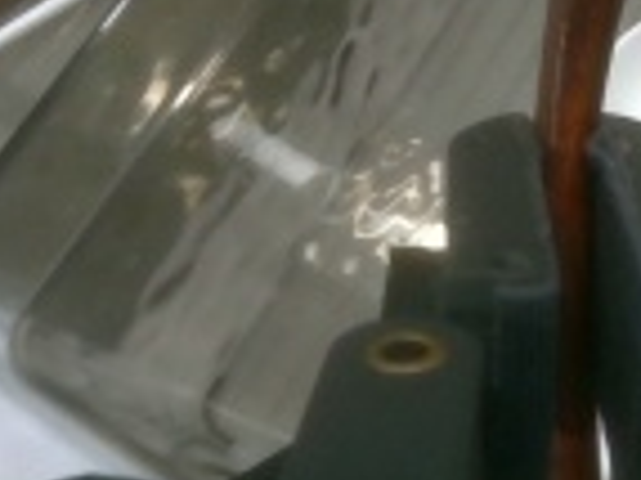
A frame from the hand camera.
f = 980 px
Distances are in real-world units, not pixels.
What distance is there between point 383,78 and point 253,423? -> The 3D distance between point 383,78 and point 253,423 comes to 0.097 m.
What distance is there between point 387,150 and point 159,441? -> The 3D distance between point 387,150 and point 159,441 comes to 0.094 m.
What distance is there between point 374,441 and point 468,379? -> The 3D distance between point 374,441 and point 468,379 comes to 0.009 m.
